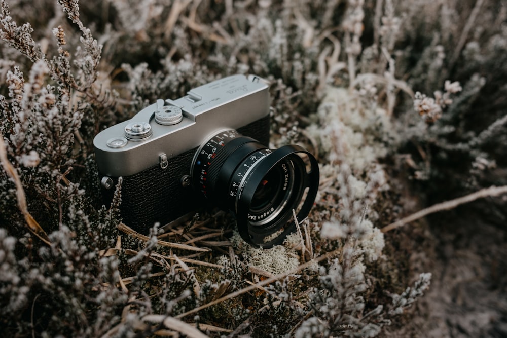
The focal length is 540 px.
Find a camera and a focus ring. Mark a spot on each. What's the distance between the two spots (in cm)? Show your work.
Camera: pixel (209, 162), depth ≈ 34.1 cm
Focus ring: pixel (223, 158), depth ≈ 33.7 cm
Gap across the image ≈ 1.0 cm
Depth gap = 34.1 - 33.7 = 0.4 cm
Distance = sqrt(gap across the image^2 + depth gap^2) = sqrt(1.0^2 + 0.4^2) = 1.1 cm
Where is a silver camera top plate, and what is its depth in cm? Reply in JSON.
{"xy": [184, 132], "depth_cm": 33.3}
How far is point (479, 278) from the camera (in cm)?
48.5
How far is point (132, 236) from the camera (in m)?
0.332
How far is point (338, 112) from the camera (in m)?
0.440
